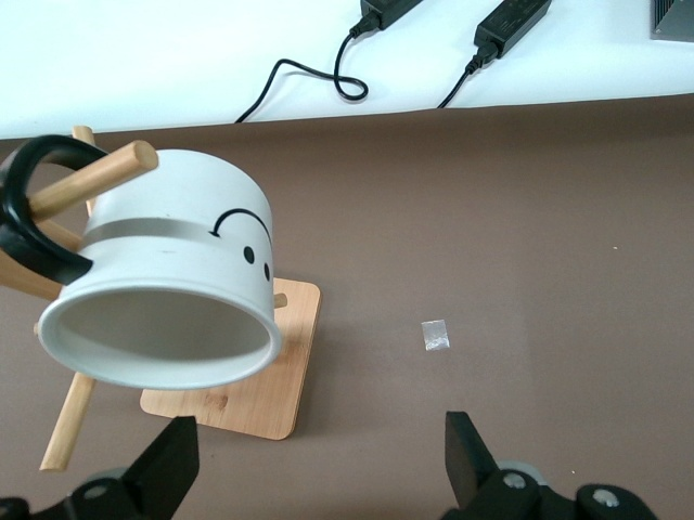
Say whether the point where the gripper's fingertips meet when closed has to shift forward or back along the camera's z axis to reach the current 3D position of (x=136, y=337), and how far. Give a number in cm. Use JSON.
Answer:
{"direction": "forward", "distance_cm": 4.3}

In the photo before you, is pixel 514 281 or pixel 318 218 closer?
pixel 514 281

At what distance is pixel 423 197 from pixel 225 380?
0.338 meters

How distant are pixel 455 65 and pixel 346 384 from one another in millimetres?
432

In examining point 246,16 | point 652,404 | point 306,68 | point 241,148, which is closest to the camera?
point 652,404

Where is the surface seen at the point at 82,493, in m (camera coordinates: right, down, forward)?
(-0.065, 0.056, 0.102)

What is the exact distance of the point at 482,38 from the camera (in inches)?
21.46

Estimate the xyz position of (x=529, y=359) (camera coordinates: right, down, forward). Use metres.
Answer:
(0.179, 0.094, 0.416)

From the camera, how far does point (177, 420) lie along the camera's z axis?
143 millimetres

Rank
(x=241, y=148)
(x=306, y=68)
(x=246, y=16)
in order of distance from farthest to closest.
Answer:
(x=246, y=16)
(x=306, y=68)
(x=241, y=148)

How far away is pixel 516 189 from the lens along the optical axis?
479mm

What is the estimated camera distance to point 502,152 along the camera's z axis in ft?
1.629

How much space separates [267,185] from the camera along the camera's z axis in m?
0.510

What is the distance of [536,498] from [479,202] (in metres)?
0.414

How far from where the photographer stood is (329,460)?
40.1 centimetres

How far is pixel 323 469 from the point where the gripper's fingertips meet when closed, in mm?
270

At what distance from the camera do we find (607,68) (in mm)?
534

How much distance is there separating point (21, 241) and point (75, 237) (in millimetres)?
30

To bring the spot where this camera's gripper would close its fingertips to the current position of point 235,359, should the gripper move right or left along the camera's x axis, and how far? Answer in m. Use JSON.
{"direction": "left", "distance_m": 0.049}

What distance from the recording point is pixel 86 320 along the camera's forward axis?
178mm

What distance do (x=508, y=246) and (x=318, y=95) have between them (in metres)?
0.314

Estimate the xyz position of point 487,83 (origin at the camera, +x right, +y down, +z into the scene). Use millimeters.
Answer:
(178, -235, 542)

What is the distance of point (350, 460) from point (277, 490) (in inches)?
2.95

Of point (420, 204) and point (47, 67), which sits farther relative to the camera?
point (47, 67)

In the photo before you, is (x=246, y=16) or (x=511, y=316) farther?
(x=246, y=16)

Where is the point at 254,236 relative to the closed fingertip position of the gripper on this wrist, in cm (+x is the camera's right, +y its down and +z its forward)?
(-3.4, -7.5, 3.0)

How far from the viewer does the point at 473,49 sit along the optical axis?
1.840 feet
